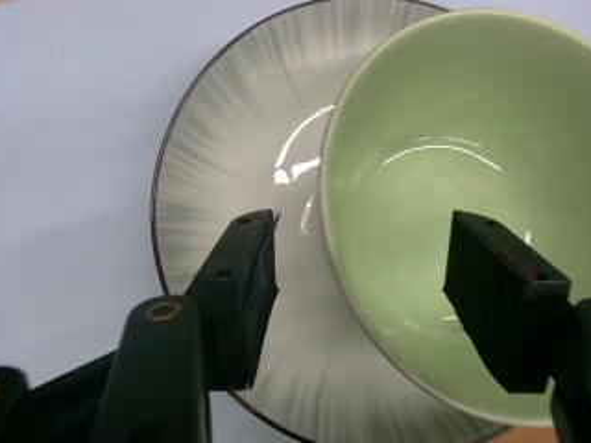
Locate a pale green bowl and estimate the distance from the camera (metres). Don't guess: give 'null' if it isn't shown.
(506,185), 0.178 m

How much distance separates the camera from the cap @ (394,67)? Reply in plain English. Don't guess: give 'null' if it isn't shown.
null

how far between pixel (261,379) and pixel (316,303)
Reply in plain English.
Pixel (316,303) lies at a distance from pixel (261,379) of about 0.037 m.

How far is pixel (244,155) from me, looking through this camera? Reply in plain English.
In camera coordinates, pixel (244,155) has a depth of 0.171 m.

